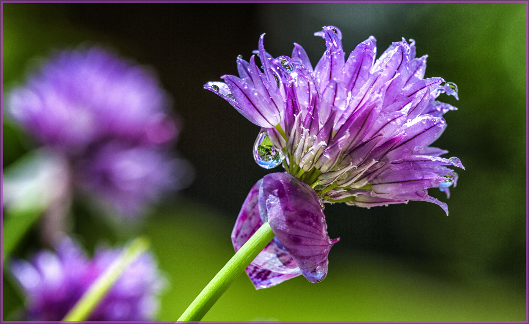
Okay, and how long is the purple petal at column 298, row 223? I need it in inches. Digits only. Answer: 0.5
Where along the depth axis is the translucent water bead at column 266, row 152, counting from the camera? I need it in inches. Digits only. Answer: 3.3
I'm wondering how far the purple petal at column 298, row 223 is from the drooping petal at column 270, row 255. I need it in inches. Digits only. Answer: 0.4
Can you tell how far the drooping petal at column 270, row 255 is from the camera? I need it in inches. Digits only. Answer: 3.2
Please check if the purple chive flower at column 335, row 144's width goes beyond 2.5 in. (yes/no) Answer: No.
